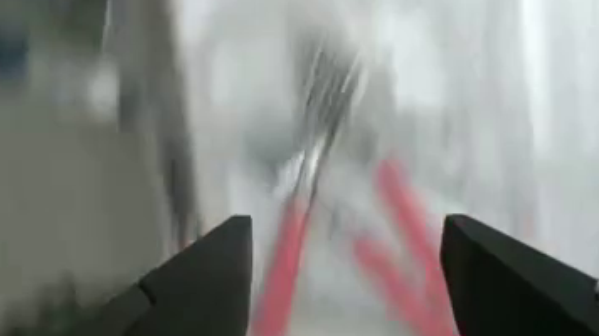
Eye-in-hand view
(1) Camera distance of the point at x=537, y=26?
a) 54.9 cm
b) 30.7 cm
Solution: b
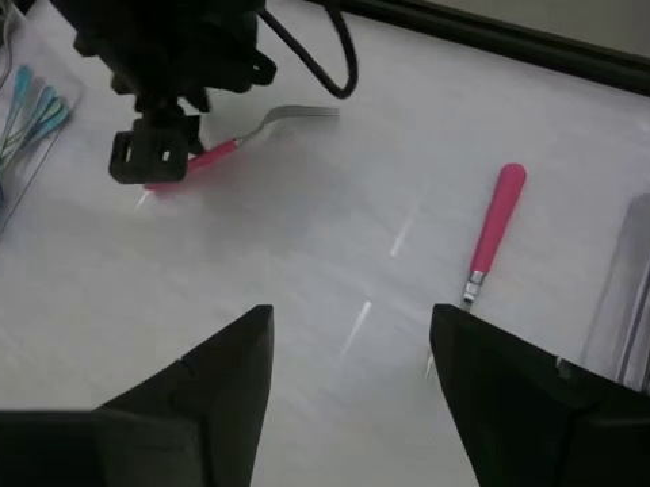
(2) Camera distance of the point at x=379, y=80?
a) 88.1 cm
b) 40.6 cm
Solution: b
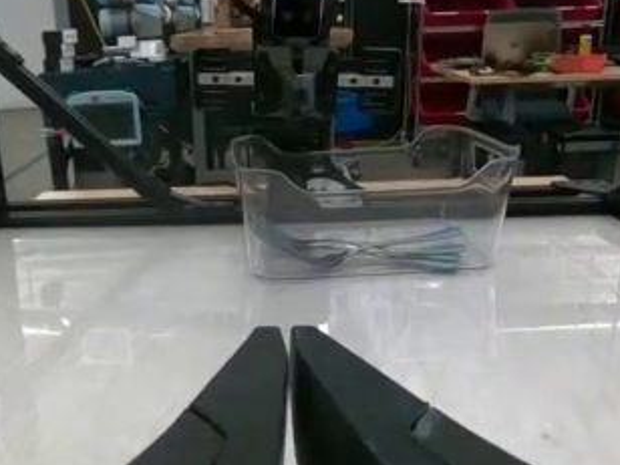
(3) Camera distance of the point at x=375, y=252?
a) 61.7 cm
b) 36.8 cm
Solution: a
